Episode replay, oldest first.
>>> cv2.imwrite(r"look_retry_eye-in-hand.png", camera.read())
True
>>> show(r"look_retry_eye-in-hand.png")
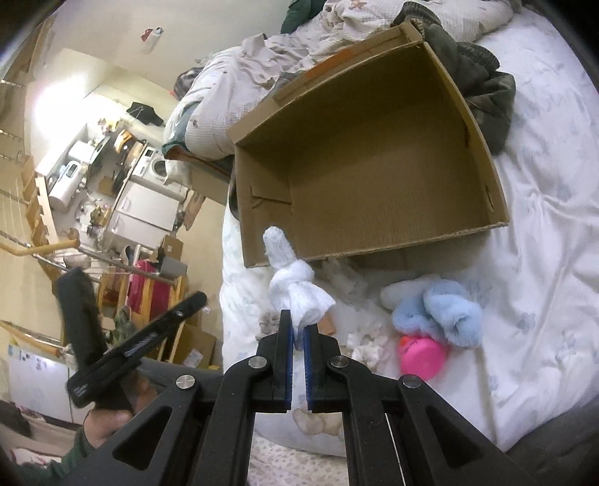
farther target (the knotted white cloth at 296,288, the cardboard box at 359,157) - The cardboard box.
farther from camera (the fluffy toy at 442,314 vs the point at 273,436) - The point at 273,436.
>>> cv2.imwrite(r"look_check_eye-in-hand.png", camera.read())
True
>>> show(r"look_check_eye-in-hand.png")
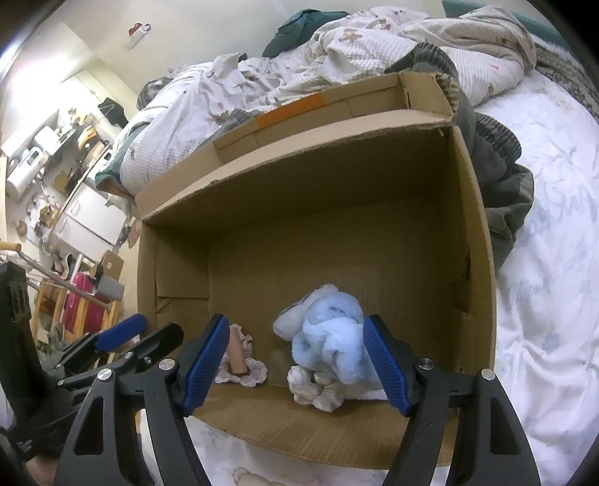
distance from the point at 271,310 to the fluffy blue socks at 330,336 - 11.4 cm.
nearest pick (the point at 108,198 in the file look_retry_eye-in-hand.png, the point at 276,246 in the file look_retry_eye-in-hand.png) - The point at 276,246 in the file look_retry_eye-in-hand.png.
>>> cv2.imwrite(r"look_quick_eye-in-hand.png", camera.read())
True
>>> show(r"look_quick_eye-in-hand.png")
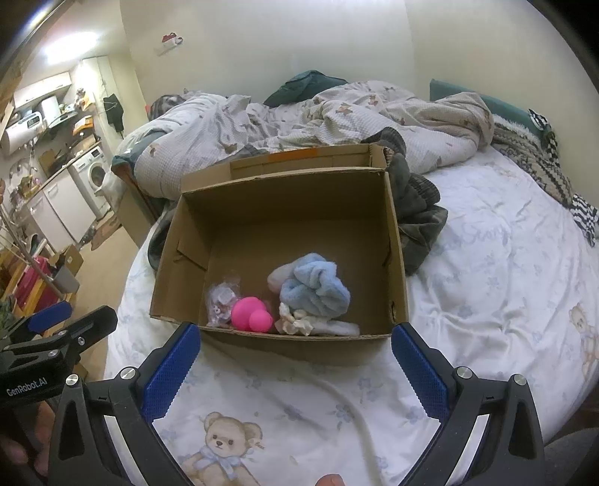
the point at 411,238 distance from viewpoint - 29.7 cm.
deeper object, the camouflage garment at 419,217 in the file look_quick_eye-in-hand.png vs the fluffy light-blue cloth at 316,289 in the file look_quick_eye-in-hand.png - The camouflage garment.
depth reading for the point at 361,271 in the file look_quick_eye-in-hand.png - 30.0 cm.
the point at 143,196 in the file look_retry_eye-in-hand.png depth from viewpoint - 224.1 cm.
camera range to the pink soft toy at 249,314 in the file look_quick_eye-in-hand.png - 26.1 cm.
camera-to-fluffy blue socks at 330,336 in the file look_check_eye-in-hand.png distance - 13.0 cm.
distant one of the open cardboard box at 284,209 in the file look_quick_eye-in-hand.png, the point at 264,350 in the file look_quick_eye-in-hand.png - The open cardboard box at 284,209 in the file look_quick_eye-in-hand.png.
